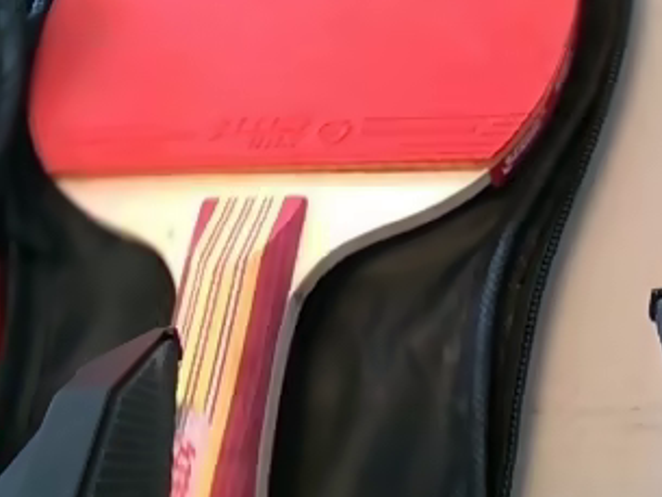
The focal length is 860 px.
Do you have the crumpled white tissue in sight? nope
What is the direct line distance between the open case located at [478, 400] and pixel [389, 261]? 4.0 cm
